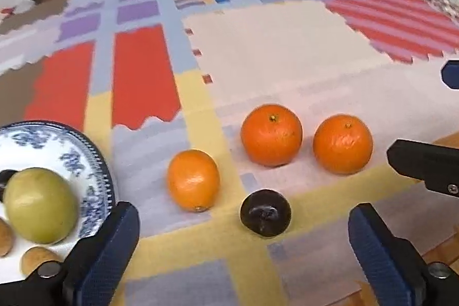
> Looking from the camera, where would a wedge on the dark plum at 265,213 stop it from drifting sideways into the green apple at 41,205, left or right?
left
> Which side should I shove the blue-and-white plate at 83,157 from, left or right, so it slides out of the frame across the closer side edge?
right
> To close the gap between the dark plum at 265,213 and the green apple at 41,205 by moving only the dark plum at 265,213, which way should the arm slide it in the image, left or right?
left
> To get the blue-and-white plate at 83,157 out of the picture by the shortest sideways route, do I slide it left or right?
left
